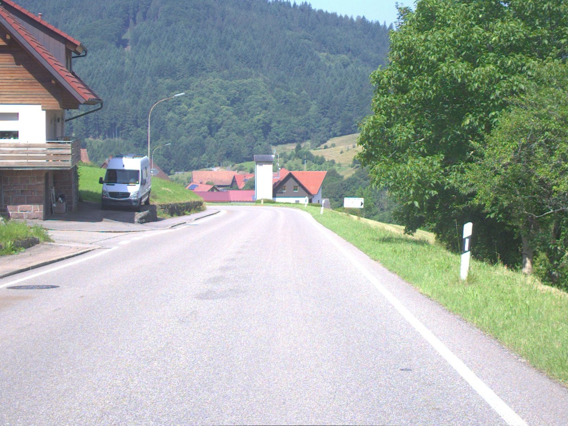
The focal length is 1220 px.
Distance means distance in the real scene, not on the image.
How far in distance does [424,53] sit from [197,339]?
21905mm

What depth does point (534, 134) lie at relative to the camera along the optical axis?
26.3 meters

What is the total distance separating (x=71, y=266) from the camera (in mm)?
24716

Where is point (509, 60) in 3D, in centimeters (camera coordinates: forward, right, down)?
(3150, 584, -393)

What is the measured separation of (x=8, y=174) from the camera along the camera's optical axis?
2081 inches

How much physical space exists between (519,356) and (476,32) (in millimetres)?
21723

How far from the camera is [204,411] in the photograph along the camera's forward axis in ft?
27.6

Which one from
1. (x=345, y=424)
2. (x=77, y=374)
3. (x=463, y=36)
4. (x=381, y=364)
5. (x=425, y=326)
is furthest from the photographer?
(x=463, y=36)

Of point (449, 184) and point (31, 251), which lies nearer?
point (31, 251)

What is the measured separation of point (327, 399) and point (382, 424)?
3.32 feet

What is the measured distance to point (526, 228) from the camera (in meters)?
31.8

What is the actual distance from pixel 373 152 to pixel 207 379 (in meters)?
23.9

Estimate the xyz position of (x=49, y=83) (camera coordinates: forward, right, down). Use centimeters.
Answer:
(5221, -1007, -551)

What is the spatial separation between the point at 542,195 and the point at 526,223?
1116 mm

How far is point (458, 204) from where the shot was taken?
3640 cm

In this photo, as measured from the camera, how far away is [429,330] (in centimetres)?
1337

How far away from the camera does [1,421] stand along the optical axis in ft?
26.3

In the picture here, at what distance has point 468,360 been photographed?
11004mm

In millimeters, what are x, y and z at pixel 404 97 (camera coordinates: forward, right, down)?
(33350, 3316, -3151)

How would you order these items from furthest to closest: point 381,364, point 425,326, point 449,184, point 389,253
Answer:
point 449,184, point 389,253, point 425,326, point 381,364

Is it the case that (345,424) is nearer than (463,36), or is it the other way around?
(345,424)

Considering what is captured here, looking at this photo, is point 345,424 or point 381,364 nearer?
point 345,424

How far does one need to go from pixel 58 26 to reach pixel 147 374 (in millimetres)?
47596
